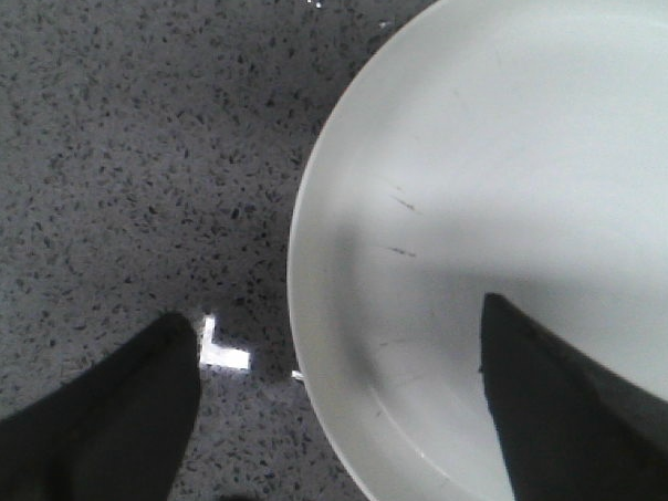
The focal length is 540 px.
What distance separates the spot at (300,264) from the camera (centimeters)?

16.2 centimeters

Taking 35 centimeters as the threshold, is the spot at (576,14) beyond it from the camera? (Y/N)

N

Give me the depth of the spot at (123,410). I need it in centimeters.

8.0 centimeters

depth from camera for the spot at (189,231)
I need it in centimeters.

17.8 centimeters

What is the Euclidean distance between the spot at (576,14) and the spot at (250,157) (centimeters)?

11.1 centimeters

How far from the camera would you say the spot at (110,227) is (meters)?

0.179 meters

